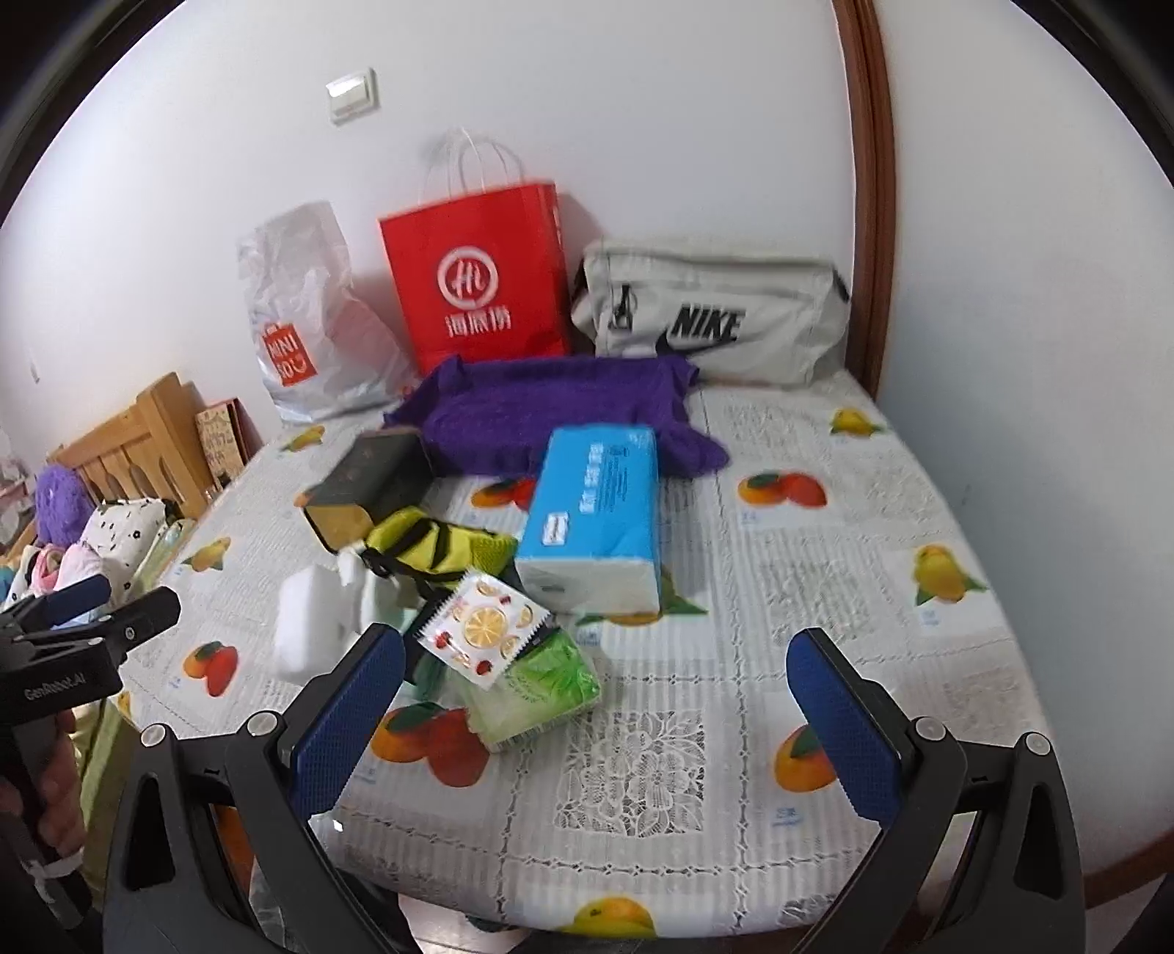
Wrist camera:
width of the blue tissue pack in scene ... 8.6 cm
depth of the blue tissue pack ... 27.5 cm
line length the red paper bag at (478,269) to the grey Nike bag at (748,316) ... 35.4 cm
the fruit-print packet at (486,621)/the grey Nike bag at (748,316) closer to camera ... the fruit-print packet
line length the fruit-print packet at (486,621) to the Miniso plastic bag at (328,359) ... 48.3 cm
